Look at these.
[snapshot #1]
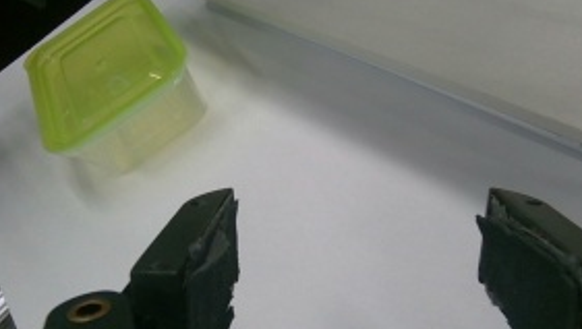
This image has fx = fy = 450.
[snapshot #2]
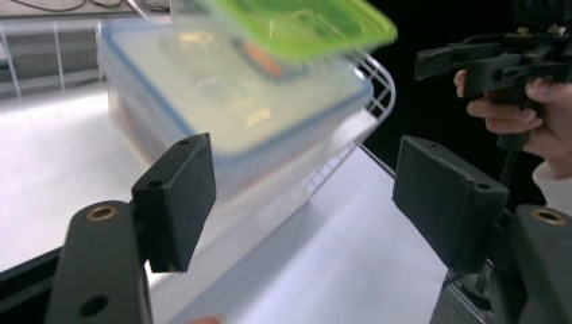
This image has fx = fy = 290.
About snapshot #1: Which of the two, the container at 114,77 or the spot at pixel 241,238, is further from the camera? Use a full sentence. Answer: Checking the container at 114,77 against the spot at pixel 241,238, the farther from the camera turns out to be the container at 114,77.
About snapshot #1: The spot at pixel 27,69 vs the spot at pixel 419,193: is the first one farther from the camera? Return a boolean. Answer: True
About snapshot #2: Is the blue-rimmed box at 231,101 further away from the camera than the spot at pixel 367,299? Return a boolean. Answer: False
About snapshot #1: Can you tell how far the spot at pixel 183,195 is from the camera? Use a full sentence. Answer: The distance between the lens and the spot at pixel 183,195 is 29.2 centimetres.
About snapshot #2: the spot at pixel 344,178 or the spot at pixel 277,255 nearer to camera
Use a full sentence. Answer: Of the spot at pixel 344,178 and the spot at pixel 277,255, the lower depth value goes to the spot at pixel 277,255.
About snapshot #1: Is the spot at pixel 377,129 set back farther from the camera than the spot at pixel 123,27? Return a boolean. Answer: False
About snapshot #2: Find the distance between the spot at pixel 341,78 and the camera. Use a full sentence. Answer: Relative to the camera, the spot at pixel 341,78 sits at a depth of 26.1 centimetres.
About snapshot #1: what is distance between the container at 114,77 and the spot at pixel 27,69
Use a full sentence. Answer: The distance from the container at 114,77 to the spot at pixel 27,69 is 9.9 centimetres.
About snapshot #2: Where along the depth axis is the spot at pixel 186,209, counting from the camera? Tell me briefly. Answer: The spot at pixel 186,209 sits 8.5 centimetres from the camera.
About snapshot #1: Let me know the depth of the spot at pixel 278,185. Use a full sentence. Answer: By my estimate, the spot at pixel 278,185 is 26.7 centimetres from the camera.
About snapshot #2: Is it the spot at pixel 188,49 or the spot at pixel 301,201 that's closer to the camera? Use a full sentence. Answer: The nearer to the camera, of the spot at pixel 188,49 and the spot at pixel 301,201, is the spot at pixel 188,49.
